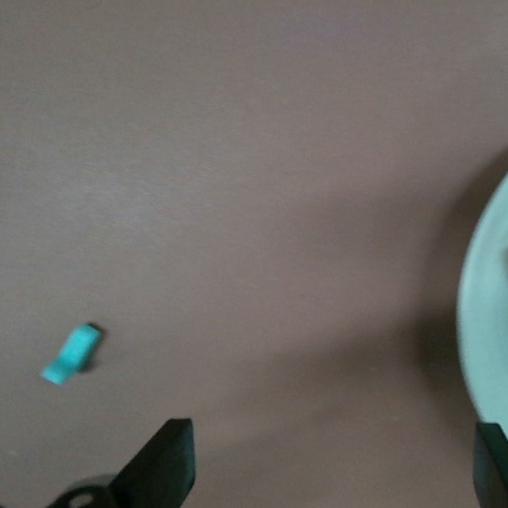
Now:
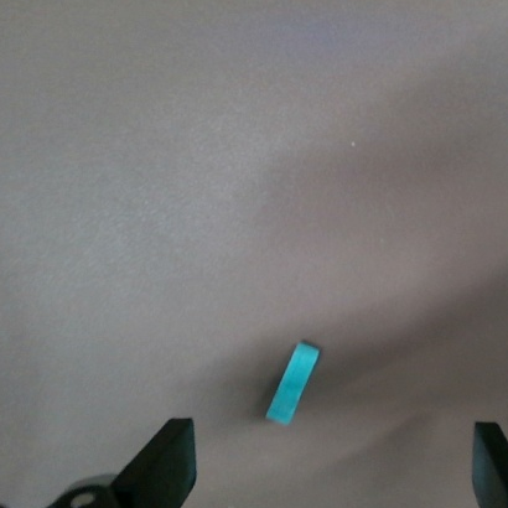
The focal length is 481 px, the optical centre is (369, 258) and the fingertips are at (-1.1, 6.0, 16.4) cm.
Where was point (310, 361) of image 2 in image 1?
[89, 338]
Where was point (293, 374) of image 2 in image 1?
[71, 346]
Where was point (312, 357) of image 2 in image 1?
[92, 335]
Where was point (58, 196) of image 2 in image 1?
out of view
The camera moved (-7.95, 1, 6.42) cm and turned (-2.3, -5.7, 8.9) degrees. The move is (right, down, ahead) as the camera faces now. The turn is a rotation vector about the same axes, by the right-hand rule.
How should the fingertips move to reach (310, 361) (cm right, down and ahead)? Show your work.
Match in image 1: (89, 338)
Lens distortion: small
Without the rotation = (89, 338) rotated by (2.3, 5.7, -8.9) degrees = (164, 351)
Shift in x = 164 − 310 = -146 px
Pixels from centre = 164 − 369 = -205 px
Depth = (focal length × move right − pixels from centre × move ahead) / shift = (481 × (-7.95) − (-205) × 6.42) / (-146) = (-3823.95 − (-1316.1)) / (-146) = -2507.85 / (-146) = 17.2 cm
Right of the camera = (x − centre x) × depth / focal length = (310 − 369) × 17.2 / 481 = -2.1 cm
Down from the camera = (y − centre y) × depth / focal length = (361 − 258) × 17.2 / 481 = 3.7 cm
From the fingertips = (right, down, depth) − fingertips = (-2.1, 3.7, 17.2) − (-1.1, 6.0, 16.4) = (-1.0, -2.3, 0.8) cm
Between the fingers? no
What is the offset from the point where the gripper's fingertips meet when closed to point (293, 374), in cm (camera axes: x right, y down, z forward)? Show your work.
Match in image 1: (71, 346)
Lens distortion: small
Without the rotation = (71, 346) rotated by (2.3, 5.7, -8.9) degrees = (150, 361)
Shift in x = 150 − 293 = -143 px
Pixels from centre = 150 − 369 = -219 px
Depth = (focal length × move right − pixels from centre × move ahead) / shift = (481 × (-7.95) − (-219) × 6.42) / (-143) = (-3823.95 − (-1405.98)) / (-143) = -2417.97 / (-143) = 16.9 cm
Right of the camera = (x − centre x) × depth / focal length = (293 − 369) × 16.9 / 481 = -2.7 cm
Down from the camera = (y − centre y) × depth / focal length = (374 − 258) × 16.9 / 481 = 4.1 cm
From the fingertips = (right, down, depth) − fingertips = (-2.7, 4.1, 16.9) − (-1.1, 6.0, 16.4) = (-1.6, -1.9, 0.5) cm
Between the fingers? no
